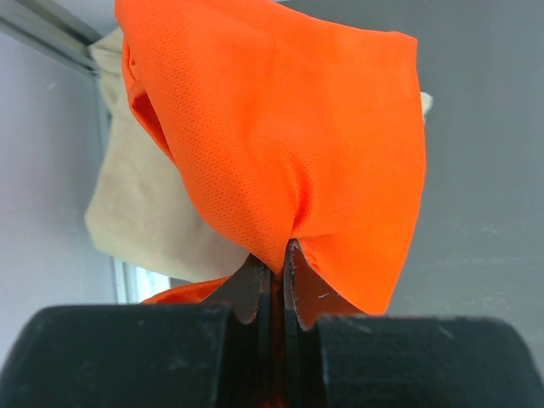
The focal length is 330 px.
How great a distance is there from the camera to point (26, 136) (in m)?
0.24

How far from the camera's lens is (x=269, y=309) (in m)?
0.08

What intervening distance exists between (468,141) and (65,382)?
0.30 meters

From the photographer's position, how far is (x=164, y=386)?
0.03 meters

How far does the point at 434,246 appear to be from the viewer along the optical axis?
273 mm

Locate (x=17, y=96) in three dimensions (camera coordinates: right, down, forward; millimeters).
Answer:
(-189, -79, 239)

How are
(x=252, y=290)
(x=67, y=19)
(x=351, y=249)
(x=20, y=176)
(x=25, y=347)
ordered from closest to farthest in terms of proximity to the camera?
(x=25, y=347)
(x=252, y=290)
(x=351, y=249)
(x=20, y=176)
(x=67, y=19)

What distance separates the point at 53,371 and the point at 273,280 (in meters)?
0.07

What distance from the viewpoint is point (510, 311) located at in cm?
27.1

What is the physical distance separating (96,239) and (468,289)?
0.31 meters

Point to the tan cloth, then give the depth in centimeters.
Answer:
(150,212), 26.1 centimeters

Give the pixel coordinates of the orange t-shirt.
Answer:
(280, 144)

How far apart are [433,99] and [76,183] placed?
0.32 meters

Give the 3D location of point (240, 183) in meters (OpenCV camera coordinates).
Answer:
(-0.012, -0.007, 0.109)

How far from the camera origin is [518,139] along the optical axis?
263 millimetres

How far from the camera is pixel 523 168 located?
0.865 feet

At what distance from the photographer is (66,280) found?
28.0 centimetres

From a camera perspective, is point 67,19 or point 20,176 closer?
point 20,176
